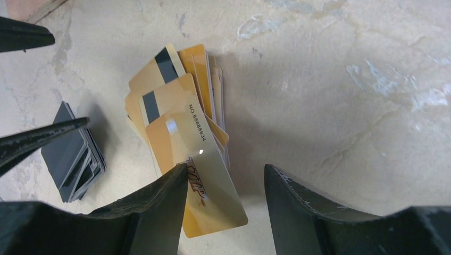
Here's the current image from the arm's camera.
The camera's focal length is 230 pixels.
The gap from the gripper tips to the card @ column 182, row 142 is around 3.4 centimetres.
